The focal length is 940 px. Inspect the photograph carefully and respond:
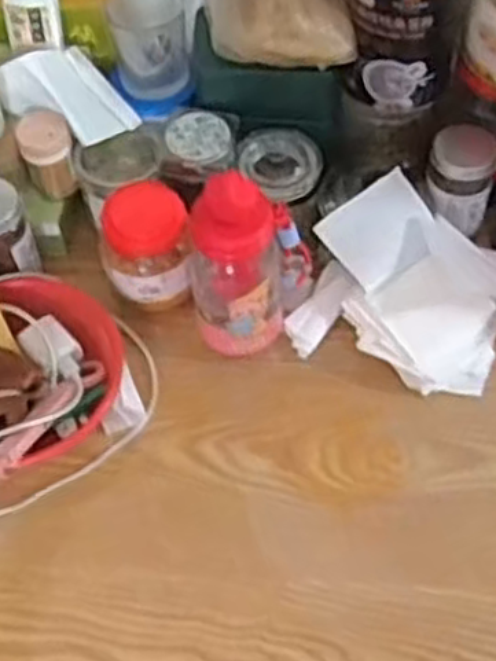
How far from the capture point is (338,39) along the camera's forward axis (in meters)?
0.78

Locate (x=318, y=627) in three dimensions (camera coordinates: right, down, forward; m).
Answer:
(0.055, 0.230, 0.741)

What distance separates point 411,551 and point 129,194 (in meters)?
0.38

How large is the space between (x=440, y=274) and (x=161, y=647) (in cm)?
38.6

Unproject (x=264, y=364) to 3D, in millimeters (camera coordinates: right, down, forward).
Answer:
(15, 31, 870)

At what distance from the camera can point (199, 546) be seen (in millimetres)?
771

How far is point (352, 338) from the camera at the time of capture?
87.7 cm

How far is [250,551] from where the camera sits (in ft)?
2.52

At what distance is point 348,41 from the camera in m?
0.78

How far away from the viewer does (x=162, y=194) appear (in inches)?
32.49

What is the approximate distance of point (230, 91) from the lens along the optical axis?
0.88 metres

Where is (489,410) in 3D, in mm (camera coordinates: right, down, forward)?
(213, 70, 832)

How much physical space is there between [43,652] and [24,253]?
0.34 metres

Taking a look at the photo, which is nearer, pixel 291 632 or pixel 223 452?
pixel 291 632

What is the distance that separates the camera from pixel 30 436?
773 millimetres

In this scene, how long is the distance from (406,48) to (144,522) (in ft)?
1.48

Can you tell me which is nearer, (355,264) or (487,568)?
(487,568)

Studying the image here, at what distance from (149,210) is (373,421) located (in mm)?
269

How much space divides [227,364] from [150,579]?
20.5 centimetres

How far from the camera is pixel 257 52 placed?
782 millimetres
